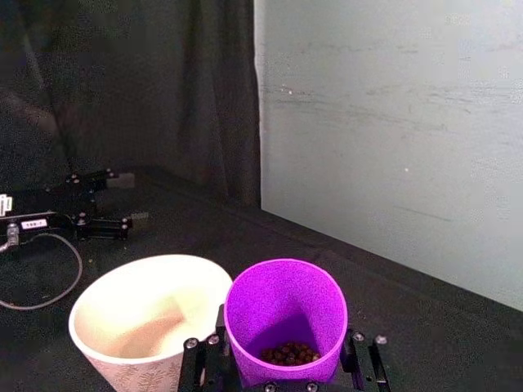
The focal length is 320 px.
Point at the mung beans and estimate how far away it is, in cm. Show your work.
Location: (287, 354)
Endpoints: (261, 354), (319, 354)
Apparent size = 319 − 261 = 58 px
True size ≈ 3.0 cm
Depth = focal length × true size ÷ apparent size = 320 × 3.0 ÷ 58 = 16.6 cm
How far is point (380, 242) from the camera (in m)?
0.794
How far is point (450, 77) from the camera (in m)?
0.593
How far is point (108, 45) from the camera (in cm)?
73.7
